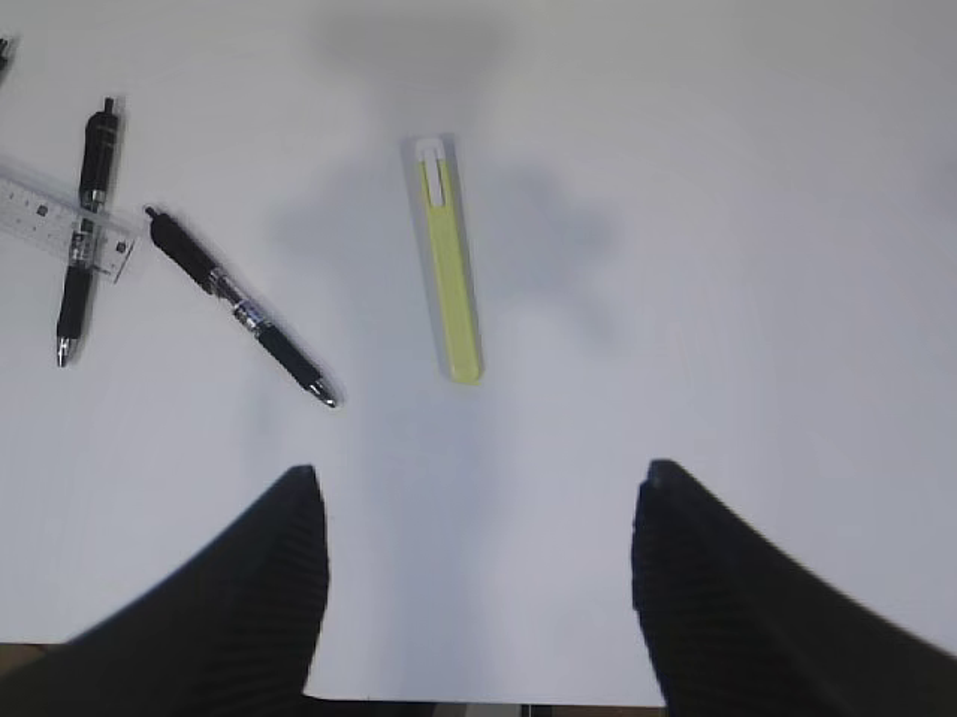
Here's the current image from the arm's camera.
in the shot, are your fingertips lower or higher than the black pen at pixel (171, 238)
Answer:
In the shot, the fingertips appear lower than the black pen at pixel (171, 238).
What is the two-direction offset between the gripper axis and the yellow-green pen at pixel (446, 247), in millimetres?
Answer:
Move 9 millimetres left and 43 millimetres down.
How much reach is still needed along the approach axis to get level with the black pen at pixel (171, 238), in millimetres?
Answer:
That'd be 280 millimetres.
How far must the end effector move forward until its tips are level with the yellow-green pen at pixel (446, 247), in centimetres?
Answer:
Approx. 26.0 centimetres.
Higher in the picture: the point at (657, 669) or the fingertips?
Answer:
In the picture, the fingertips appear higher than the point at (657, 669).
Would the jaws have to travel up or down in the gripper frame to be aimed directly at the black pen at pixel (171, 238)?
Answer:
You'd move down.
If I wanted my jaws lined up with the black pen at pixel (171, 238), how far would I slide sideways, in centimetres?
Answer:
Around 15.5 centimetres left.
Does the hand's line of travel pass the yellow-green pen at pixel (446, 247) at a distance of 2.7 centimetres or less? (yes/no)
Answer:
no
